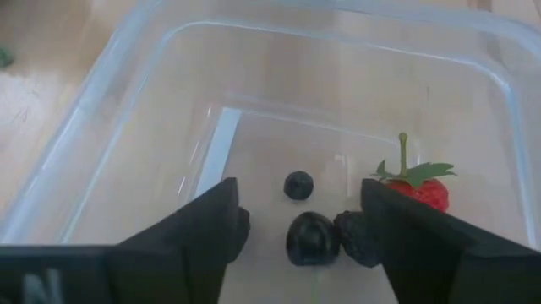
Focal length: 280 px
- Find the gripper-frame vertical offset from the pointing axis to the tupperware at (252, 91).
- 1.2 inches up.
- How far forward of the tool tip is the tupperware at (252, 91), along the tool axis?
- Around 3.2 inches.
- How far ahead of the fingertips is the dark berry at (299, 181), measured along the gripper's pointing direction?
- Around 1.4 inches.
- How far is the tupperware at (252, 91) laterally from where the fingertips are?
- 0.9 inches to the left.
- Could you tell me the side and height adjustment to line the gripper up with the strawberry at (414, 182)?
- 2.1 inches to the right, 0.0 inches up.
